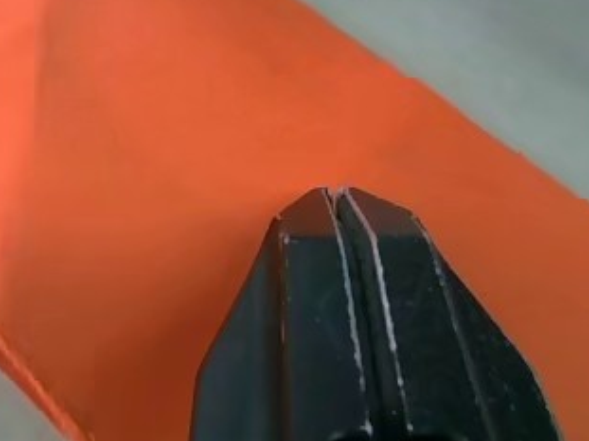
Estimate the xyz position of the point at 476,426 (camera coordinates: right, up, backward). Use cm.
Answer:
(1.4, -1.6, -6.1)

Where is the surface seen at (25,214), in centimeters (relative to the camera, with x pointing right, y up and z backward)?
(-3.5, 0.1, -9.5)

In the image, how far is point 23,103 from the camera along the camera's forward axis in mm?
103

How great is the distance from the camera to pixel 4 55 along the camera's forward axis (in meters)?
0.107

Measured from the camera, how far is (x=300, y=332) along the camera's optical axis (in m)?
0.065

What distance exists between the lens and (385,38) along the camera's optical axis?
120mm

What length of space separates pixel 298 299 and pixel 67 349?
0.035 m

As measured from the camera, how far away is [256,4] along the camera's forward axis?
122mm

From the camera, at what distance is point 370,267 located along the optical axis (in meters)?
0.072

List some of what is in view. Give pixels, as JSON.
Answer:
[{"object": "sheet", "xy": [105, 91]}]

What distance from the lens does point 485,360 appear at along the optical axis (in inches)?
2.62

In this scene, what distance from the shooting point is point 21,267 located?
9.2 cm
